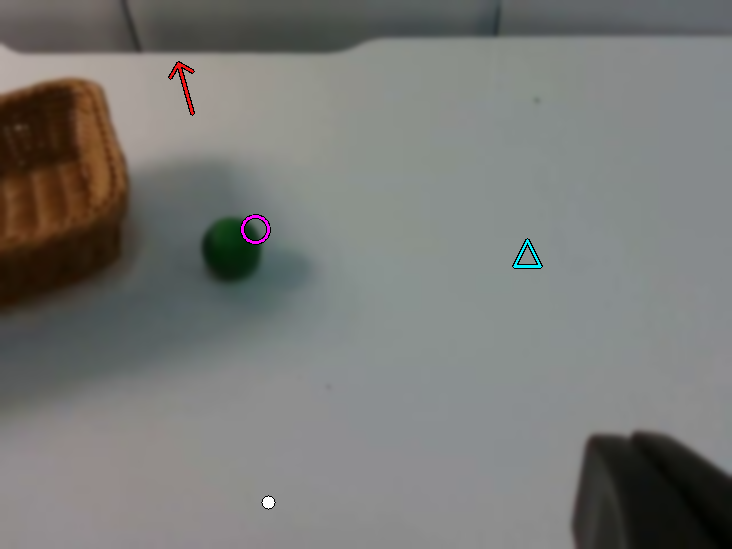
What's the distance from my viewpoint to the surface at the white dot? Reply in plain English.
The camera is 411 millimetres from the surface at the white dot.
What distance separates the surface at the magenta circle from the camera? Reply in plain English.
About 525 millimetres from the camera.
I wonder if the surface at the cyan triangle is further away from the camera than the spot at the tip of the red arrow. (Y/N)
N
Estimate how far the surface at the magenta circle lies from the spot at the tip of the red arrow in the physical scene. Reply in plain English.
About 310 millimetres apart.
